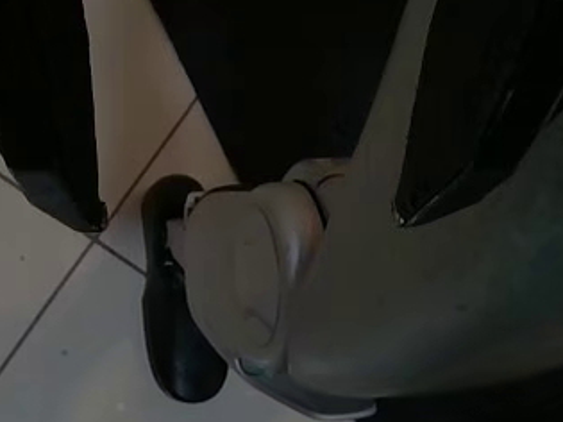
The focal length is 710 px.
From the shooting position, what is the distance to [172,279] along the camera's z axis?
0.559 m

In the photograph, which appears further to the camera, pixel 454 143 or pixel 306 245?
pixel 306 245

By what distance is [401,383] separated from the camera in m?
0.230

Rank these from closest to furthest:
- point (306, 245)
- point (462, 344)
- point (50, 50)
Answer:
point (50, 50) < point (462, 344) < point (306, 245)

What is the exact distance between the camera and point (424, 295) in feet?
0.630

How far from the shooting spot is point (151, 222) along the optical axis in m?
0.583

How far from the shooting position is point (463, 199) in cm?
10.3

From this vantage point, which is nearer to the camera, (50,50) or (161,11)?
(50,50)

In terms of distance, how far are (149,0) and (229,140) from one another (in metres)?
0.151

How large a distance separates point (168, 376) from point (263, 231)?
318 millimetres

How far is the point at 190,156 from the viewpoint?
2.113 ft

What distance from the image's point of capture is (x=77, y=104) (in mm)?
94

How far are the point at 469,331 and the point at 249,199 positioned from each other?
12.5 cm

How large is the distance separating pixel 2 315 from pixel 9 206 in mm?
93

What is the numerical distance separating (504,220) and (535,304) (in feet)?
0.086

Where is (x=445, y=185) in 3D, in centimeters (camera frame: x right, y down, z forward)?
(2.2, -0.3, 10.1)

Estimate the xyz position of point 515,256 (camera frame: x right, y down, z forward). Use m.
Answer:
(0.054, 0.011, 0.171)

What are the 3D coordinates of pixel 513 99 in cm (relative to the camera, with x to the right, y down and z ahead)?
(2.6, -1.2, 8.4)

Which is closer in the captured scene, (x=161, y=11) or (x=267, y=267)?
(x=267, y=267)

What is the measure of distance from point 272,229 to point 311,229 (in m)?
0.018

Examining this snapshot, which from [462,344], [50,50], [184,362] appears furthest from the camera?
[184,362]

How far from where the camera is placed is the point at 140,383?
0.570 m

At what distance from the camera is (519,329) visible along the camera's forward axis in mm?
186
